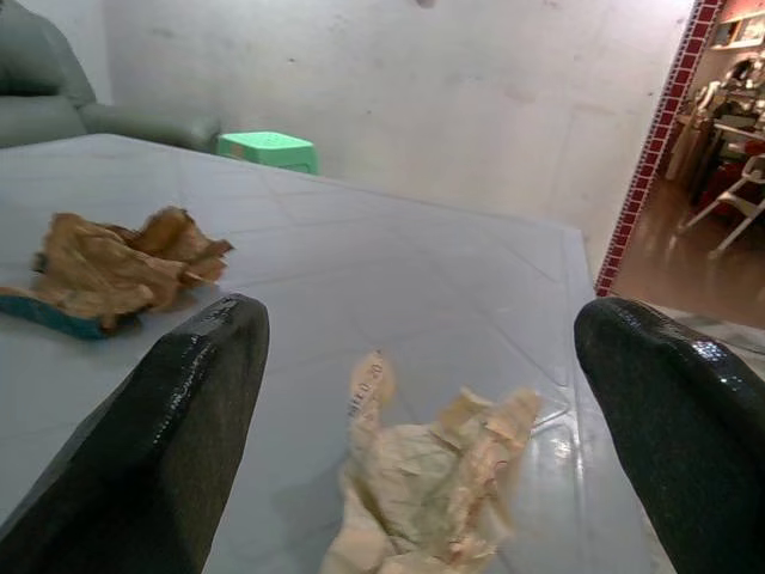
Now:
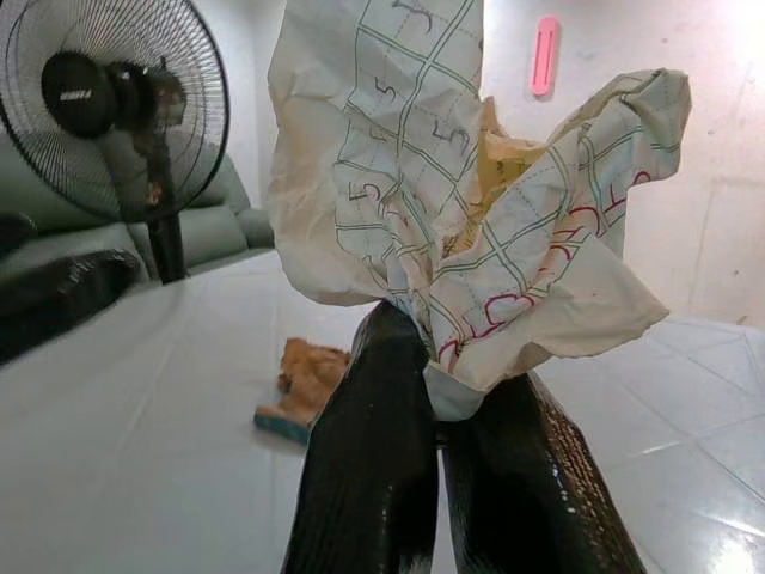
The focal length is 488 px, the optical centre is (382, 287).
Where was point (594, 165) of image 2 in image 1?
moved
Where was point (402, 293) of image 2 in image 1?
moved
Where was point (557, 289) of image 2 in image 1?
moved
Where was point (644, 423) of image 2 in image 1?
[447, 303]
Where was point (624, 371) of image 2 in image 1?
[443, 258]
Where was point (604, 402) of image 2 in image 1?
[414, 285]
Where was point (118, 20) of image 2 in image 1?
out of view
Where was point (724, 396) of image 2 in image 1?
[528, 280]
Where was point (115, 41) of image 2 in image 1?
out of view
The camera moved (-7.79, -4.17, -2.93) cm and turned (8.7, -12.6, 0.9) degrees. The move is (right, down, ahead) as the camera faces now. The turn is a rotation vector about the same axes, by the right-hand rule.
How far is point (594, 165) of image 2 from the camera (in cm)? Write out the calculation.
In image 1: it moved, so can't triangulate
Depth by eye ≈ 7.0 cm
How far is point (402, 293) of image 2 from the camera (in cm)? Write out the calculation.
In image 1: it moved, so can't triangulate
Depth by eye ≈ 8.9 cm
